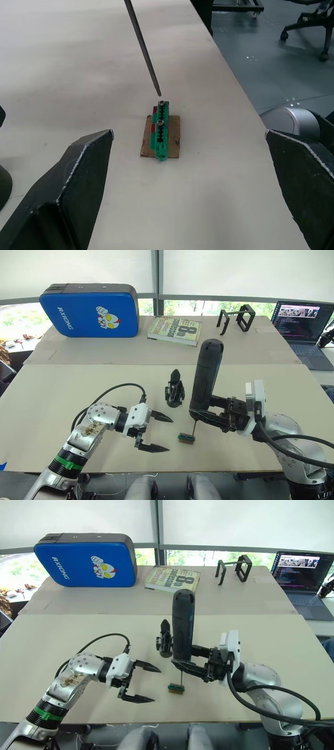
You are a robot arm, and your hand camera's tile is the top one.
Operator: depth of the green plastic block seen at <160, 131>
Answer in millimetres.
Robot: 161 millimeters
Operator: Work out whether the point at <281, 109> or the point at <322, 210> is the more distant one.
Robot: the point at <281, 109>
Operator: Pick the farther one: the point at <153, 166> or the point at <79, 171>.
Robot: the point at <153, 166>
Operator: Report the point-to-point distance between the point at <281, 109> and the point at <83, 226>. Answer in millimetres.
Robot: 358 millimeters
